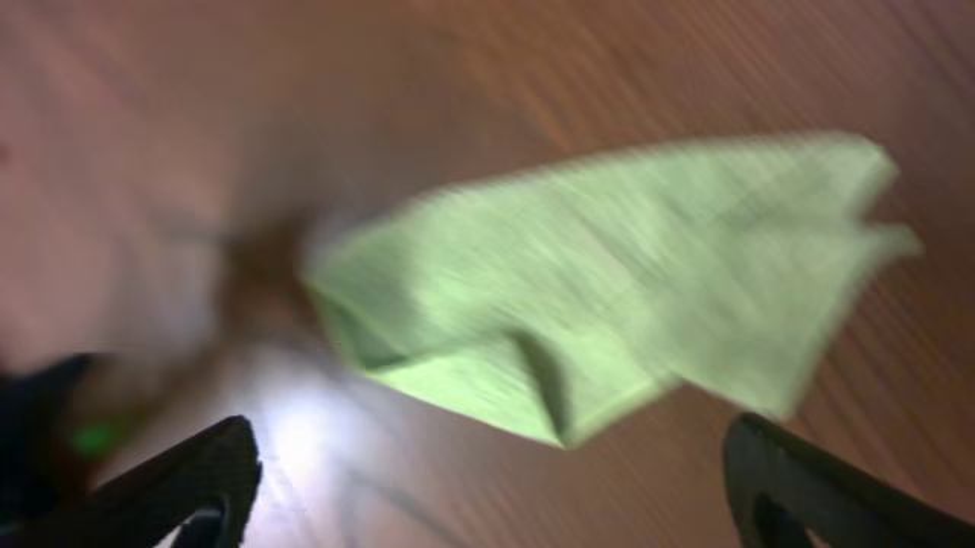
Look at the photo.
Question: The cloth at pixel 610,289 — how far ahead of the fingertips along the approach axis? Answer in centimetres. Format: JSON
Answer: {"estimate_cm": 19}

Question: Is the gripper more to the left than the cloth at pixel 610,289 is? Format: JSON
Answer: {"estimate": true}

